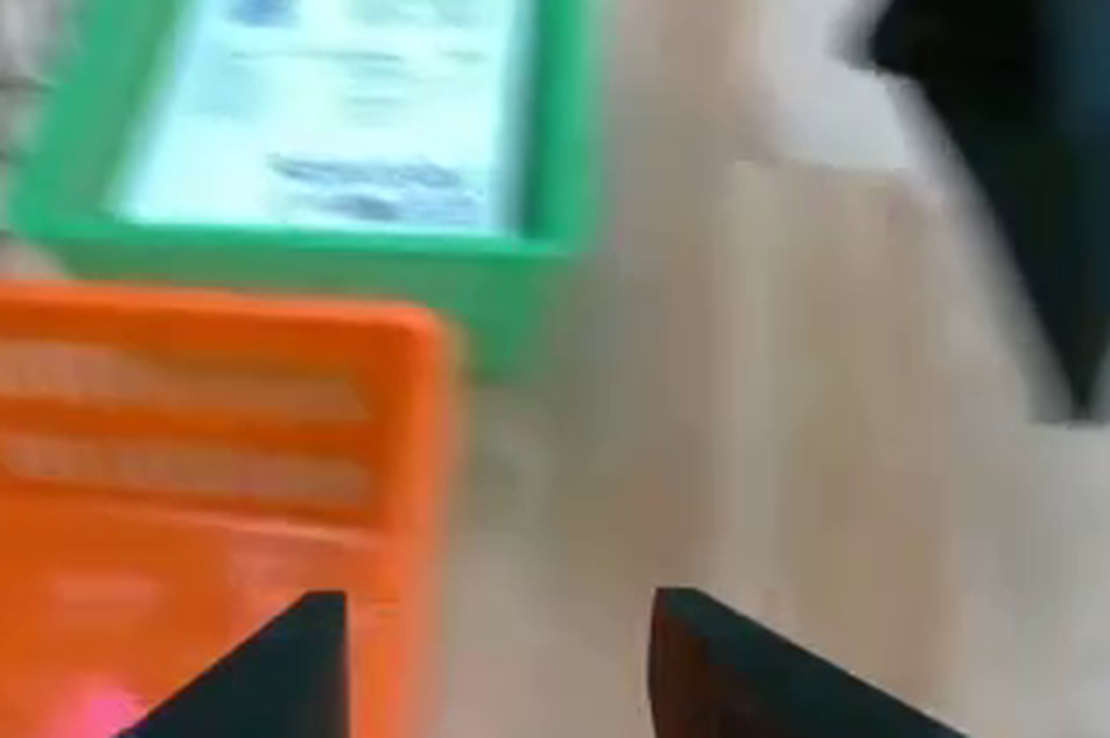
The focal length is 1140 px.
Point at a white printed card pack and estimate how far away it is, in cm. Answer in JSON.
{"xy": [327, 64], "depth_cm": 26.7}
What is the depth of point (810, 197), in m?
0.29
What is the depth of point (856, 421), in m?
0.25
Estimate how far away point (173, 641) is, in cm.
22.4
